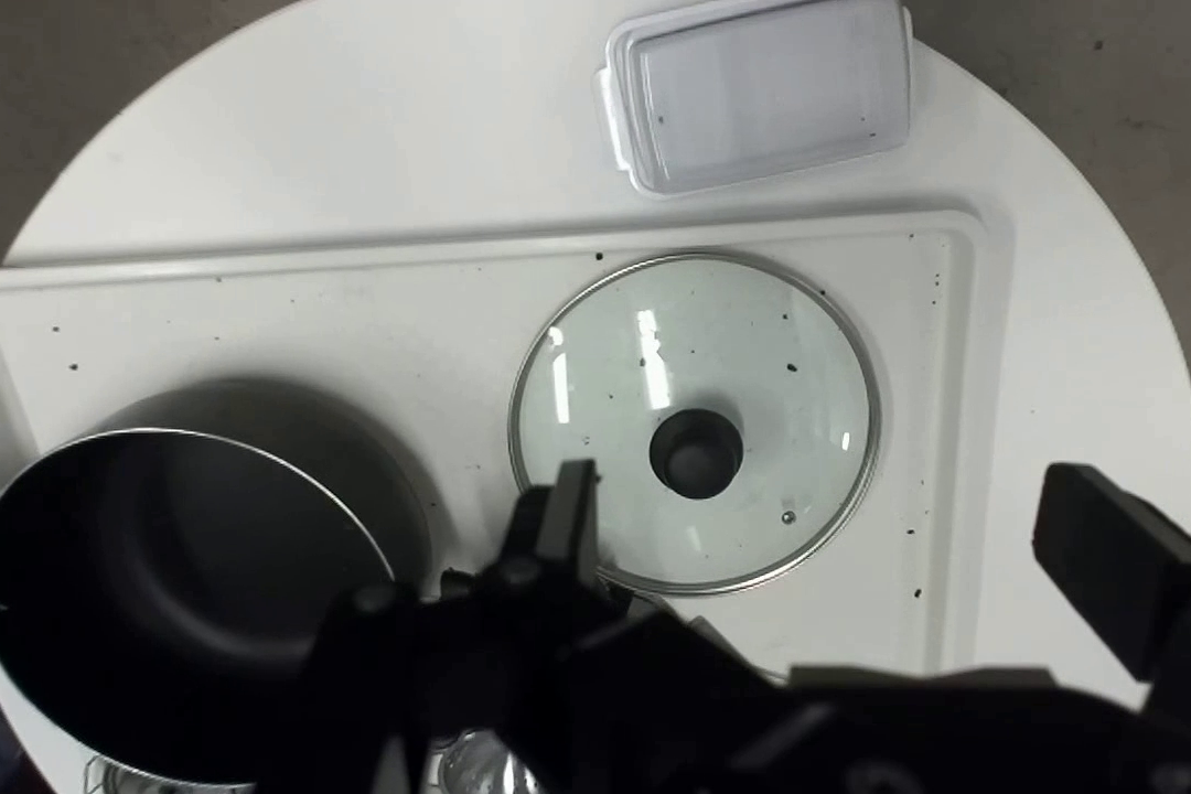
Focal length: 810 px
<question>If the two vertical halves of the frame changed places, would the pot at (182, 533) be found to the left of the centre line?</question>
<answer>No.</answer>
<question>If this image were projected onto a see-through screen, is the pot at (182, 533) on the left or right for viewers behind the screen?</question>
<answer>Right.</answer>
